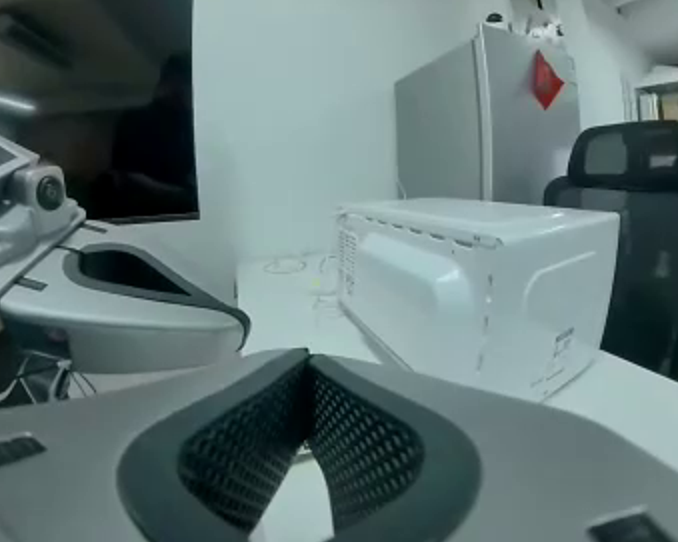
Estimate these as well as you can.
Estimate depth: the spot at pixel (367,3). Answer in cm. Number only.
100.6
Which one is less deep in the scene, the spot at pixel (211,133) or the spot at pixel (515,51)?
spot at pixel (515,51)
Tell me how far into the scene the spot at pixel (141,99) sits, measured from the camera. Answer in cm. Number only.
45.8
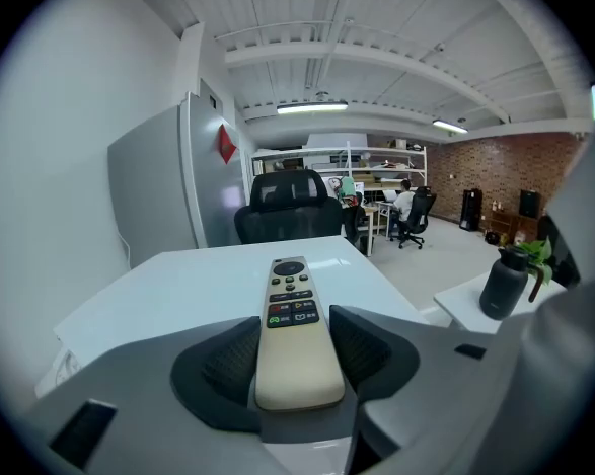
Estimate depth: the spot at pixel (251,96). Answer in cm. Number only.
202.9
Which one is less deep in the scene, the spot at pixel (233,225) or the spot at pixel (186,303)?
spot at pixel (186,303)
Tell me how far into the scene the spot at pixel (195,130) sits, measured from the camera. Answer in cm. Number only.
40.2
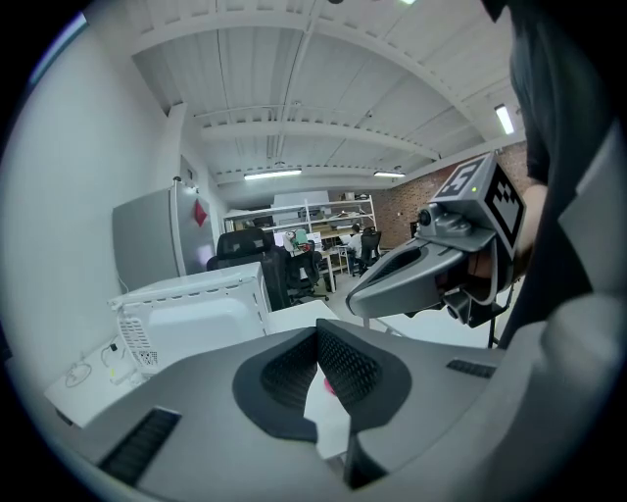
Estimate depth: the spot at pixel (286,197). Answer in cm. Number only.
404.1
Which one is less deep in the scene, the spot at pixel (328,231) or the spot at pixel (447,220)?
spot at pixel (447,220)
Tell me how far into the scene the spot at pixel (245,195) sits, measured from the camera. Answer in cm. Number only.
337.4
